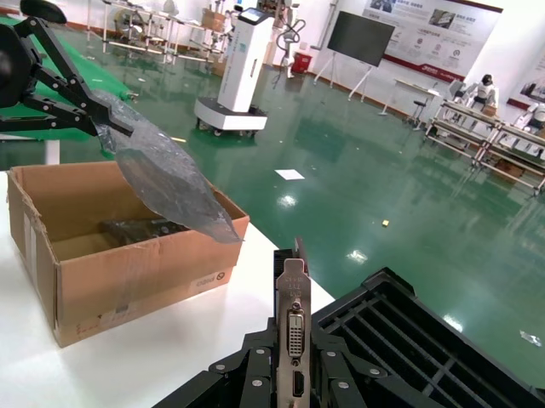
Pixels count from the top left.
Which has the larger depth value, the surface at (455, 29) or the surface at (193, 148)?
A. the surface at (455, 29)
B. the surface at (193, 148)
A
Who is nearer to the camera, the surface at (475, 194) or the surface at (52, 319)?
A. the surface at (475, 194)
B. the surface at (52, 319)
B
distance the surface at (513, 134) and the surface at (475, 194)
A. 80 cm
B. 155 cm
B
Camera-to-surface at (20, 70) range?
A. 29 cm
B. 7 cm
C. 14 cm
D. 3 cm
A
